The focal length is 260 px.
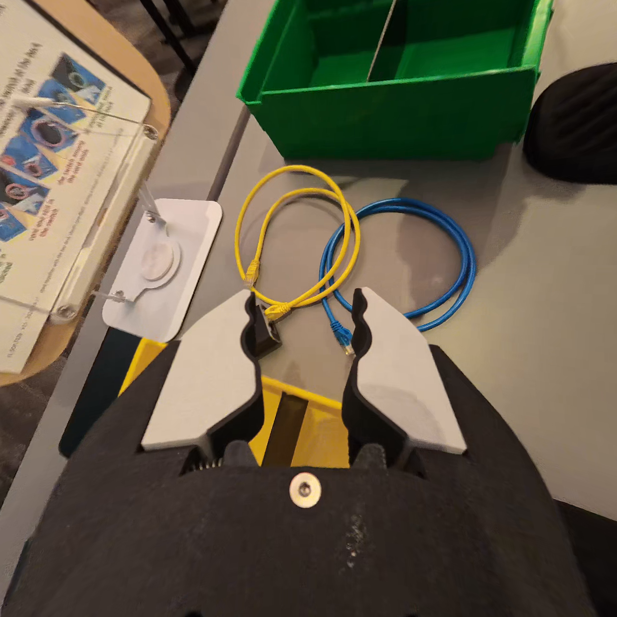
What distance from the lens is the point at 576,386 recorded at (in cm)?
21.5

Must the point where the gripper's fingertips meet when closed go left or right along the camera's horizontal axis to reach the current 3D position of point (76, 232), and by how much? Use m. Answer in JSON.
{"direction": "left", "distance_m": 0.211}

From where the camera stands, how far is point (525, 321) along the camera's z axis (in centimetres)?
23.8

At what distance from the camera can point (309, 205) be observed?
349 mm

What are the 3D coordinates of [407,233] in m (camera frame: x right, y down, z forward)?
(0.113, -0.086, 0.296)

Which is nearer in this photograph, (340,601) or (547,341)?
(340,601)

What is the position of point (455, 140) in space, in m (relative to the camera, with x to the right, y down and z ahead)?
(0.153, -0.176, 0.270)

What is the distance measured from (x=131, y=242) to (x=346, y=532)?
528 millimetres

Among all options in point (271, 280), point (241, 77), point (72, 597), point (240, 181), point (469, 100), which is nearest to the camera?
point (72, 597)

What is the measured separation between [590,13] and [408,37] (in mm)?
195

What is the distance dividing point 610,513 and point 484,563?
270 mm

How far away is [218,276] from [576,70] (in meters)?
0.478

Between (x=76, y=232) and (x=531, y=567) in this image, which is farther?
(x=76, y=232)

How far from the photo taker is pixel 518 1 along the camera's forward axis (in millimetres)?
292

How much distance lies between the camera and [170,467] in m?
0.056

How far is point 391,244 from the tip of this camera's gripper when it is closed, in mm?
194

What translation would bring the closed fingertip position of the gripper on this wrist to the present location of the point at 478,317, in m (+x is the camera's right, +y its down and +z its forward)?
(0.167, 0.017, 0.108)

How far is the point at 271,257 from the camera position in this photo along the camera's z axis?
34.7 cm

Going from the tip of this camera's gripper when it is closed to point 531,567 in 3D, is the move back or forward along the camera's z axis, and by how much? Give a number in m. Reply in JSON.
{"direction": "back", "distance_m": 0.100}

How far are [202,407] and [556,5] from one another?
558 mm

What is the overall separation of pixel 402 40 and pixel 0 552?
898 millimetres

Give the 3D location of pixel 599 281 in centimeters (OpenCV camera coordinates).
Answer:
(25.7, -2.4, 22.9)

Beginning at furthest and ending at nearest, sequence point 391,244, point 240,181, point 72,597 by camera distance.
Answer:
1. point 240,181
2. point 391,244
3. point 72,597

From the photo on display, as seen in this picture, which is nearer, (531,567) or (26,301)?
(531,567)

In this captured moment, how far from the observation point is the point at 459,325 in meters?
0.255

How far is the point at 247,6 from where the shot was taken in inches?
20.57

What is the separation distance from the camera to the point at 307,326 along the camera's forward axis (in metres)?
0.305
